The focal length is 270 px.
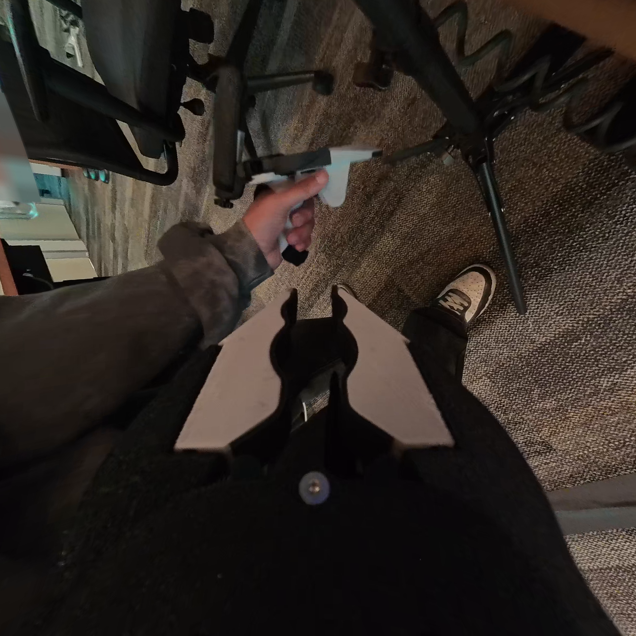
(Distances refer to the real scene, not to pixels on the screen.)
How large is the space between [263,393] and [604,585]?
112.5 centimetres

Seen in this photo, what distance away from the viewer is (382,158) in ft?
2.593

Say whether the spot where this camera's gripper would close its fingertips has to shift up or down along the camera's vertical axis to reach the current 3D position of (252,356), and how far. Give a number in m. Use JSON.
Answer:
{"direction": "down", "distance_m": 0.028}

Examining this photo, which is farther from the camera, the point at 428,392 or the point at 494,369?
the point at 494,369

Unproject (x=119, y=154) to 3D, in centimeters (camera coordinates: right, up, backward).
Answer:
(-55.8, 46.0, -75.1)

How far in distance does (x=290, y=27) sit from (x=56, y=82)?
2.612ft

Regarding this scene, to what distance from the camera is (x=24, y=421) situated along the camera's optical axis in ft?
0.634

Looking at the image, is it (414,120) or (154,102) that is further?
(414,120)

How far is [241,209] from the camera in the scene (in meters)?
1.296

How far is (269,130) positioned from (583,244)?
109.7cm

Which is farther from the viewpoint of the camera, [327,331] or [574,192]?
[574,192]

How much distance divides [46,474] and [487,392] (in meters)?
0.875

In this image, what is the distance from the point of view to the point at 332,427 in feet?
0.877

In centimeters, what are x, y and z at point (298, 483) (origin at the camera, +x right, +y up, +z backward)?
(-0.4, -3.3, -5.3)

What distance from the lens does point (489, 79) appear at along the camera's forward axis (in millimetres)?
611

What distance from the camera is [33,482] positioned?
189 millimetres

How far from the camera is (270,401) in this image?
0.240ft

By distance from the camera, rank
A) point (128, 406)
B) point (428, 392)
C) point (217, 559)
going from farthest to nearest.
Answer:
point (128, 406), point (428, 392), point (217, 559)

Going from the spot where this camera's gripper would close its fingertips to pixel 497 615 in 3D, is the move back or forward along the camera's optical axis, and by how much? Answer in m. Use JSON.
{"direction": "back", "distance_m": 0.115}

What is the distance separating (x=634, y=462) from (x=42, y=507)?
980mm

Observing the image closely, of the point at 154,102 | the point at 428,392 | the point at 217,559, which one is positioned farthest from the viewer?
the point at 154,102

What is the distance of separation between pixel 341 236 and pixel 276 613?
0.985 meters

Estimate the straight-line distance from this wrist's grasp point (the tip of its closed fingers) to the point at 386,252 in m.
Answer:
0.768

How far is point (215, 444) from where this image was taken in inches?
2.49

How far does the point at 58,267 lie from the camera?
3446 millimetres

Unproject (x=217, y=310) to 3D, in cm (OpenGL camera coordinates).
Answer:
(-10.9, 0.8, -29.0)

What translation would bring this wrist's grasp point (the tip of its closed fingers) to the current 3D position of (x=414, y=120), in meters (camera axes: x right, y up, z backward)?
(0.264, 0.523, -0.576)
